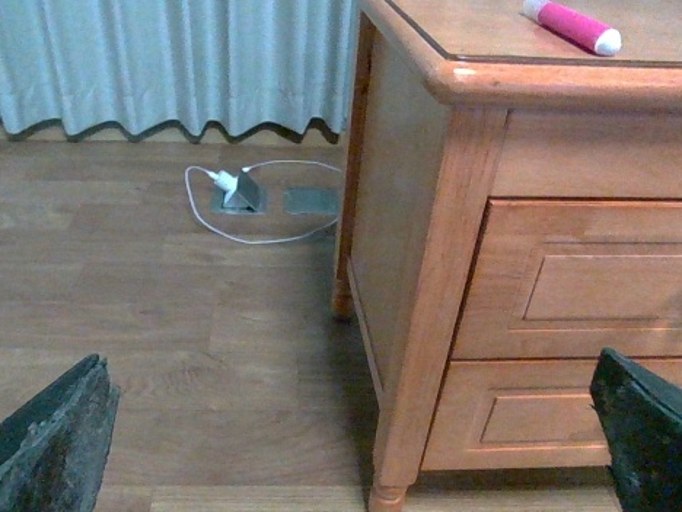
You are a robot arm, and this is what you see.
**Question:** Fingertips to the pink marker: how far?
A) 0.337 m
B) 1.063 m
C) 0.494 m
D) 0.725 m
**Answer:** A

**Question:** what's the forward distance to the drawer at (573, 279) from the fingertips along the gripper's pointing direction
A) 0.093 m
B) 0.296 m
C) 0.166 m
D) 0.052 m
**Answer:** B

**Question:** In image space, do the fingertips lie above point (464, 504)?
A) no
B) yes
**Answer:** B

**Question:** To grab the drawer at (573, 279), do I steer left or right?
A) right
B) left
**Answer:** A

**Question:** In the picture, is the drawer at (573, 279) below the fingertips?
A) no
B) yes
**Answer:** A

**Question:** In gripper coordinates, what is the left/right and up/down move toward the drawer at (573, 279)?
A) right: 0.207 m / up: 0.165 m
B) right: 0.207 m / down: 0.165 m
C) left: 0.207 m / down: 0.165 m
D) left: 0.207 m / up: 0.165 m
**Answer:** B

